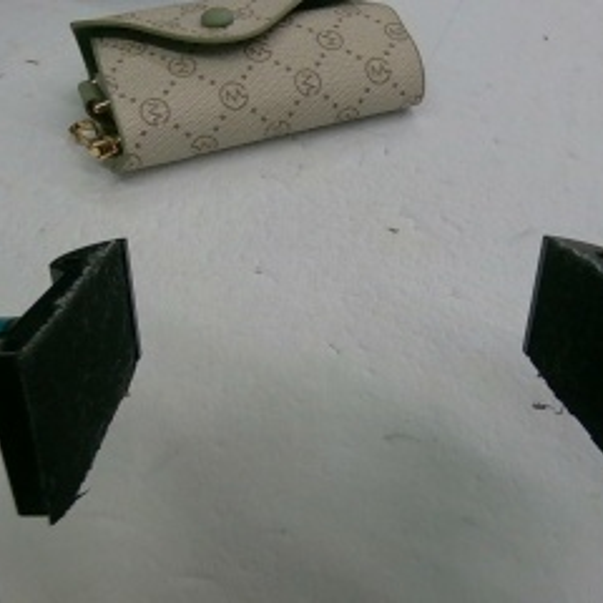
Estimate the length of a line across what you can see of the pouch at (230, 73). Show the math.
Real size: about 10.7 cm
Endpoints: (83, 100), (412, 40)
Apparent size = sqrt((412 - 83)^2 + (100 - 40)^2) = 334 px
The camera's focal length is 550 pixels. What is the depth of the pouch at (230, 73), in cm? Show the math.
Distance = focal length * real size / apparent size = 550 * 10.7 / 334 = 17.6 cm
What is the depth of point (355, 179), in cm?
17.1
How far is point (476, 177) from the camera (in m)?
0.171
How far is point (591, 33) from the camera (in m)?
0.223
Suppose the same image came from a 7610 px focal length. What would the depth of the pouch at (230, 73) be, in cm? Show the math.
Distance = focal length * real size / apparent size = 7610 * 10.7 / 334 = 243.8 cm
